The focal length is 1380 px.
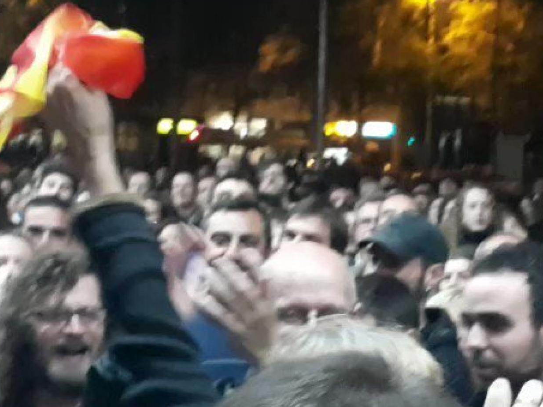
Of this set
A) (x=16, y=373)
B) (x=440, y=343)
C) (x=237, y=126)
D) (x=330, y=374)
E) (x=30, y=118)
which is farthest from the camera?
(x=237, y=126)

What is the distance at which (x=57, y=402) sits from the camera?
359 cm

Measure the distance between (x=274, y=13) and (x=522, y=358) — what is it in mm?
22943

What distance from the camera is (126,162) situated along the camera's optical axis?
19661 mm

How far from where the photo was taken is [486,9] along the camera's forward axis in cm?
2694

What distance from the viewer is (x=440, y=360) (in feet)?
14.1

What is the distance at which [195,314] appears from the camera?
425 cm

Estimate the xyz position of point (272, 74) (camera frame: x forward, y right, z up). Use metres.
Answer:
(26.49, 0.03, 2.48)

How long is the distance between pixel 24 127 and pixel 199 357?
68 cm

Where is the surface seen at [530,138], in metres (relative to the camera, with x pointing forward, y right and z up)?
(30.21, 5.64, 1.41)

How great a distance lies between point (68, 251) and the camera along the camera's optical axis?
154 inches

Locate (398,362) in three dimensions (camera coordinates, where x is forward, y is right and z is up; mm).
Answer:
(1887, 173, -216)

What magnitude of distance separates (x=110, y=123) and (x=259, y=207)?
3.97 meters

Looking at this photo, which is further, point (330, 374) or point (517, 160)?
point (517, 160)

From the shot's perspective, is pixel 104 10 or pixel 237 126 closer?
pixel 104 10

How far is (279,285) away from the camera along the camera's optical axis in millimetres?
3731

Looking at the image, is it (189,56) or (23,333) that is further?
(189,56)

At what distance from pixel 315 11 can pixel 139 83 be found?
23.4 metres

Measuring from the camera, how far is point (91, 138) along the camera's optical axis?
264cm

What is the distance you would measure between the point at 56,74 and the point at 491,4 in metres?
25.0

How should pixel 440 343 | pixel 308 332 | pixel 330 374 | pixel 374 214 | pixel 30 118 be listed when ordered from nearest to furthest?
pixel 330 374
pixel 308 332
pixel 30 118
pixel 440 343
pixel 374 214

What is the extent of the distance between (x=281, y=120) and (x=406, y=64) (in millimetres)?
2894

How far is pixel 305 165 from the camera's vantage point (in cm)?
2037
